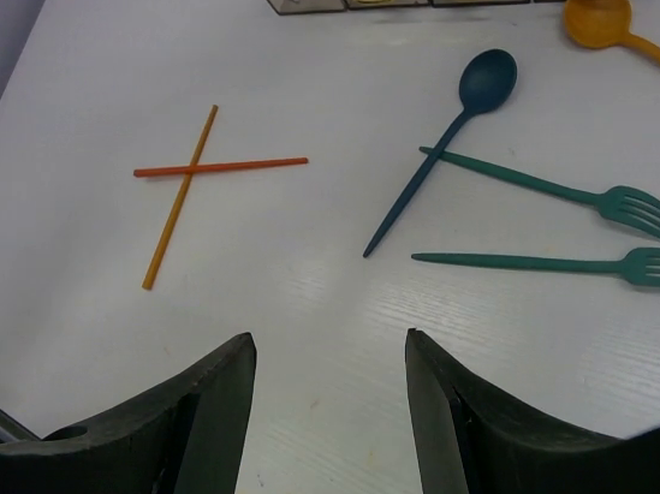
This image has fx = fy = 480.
18 cm forward along the gripper axis — would that still leave it short of the orange spoon @ [616, 25]?
[A] Yes
[B] No
=> [A] Yes
Report the distance the blue spoon @ [487, 82] lies ahead of the fingertips along the gripper's heading.
[A] 7.3 cm
[B] 24.4 cm
[C] 13.3 cm
[D] 44.5 cm
=> [B] 24.4 cm
Is the blue spoon @ [487, 82] left or right of the gripper, and by how much?
[A] right 10.7 cm
[B] left 10.7 cm
=> [A] right 10.7 cm
I need to center on the orange spoon @ [616, 25]. Shift left or right?
[A] left
[B] right
=> [B] right
